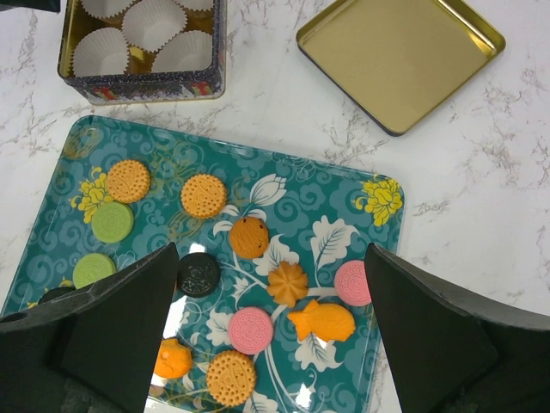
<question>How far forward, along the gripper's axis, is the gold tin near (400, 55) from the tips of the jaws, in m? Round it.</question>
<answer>Approximately 0.30 metres.</answer>
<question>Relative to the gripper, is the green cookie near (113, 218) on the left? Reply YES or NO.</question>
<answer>YES</answer>
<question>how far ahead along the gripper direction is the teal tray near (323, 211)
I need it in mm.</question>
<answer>The teal tray near (323, 211): 145 millimetres.</answer>
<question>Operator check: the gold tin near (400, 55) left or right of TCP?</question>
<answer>Right, judging by the image.</answer>
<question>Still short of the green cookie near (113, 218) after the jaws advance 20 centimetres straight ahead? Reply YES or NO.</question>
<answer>NO</answer>
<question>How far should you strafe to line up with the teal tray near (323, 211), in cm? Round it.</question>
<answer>Just about 6 centimetres right.</answer>
